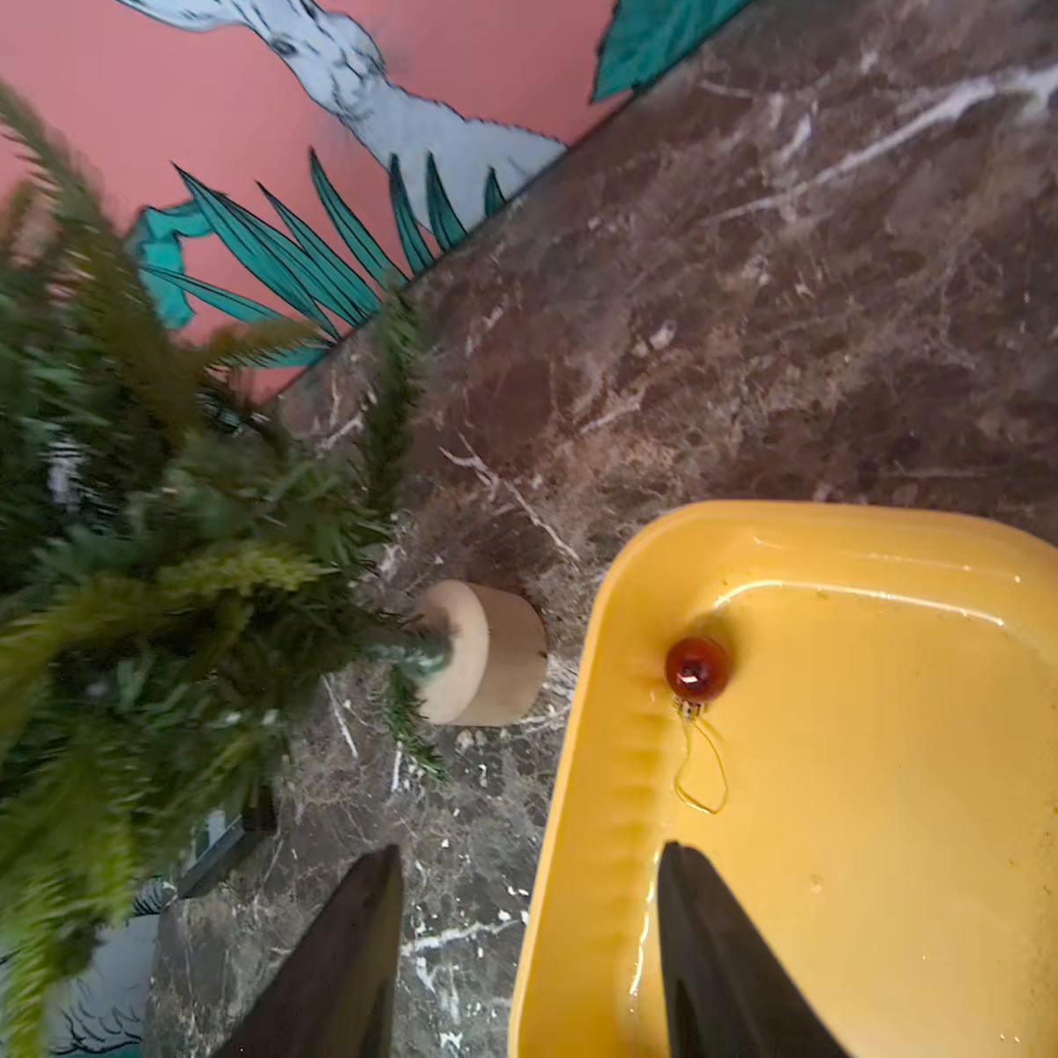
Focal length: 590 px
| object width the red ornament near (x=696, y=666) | 1.1 inches |
